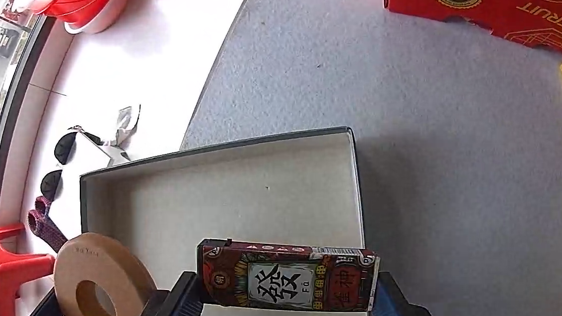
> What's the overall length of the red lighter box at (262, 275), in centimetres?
Looks like 6.4 centimetres.
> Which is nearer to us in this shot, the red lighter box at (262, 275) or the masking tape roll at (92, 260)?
The nearer one is the red lighter box.
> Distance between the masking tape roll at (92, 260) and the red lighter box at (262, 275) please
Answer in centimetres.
Looks like 10.6 centimetres.
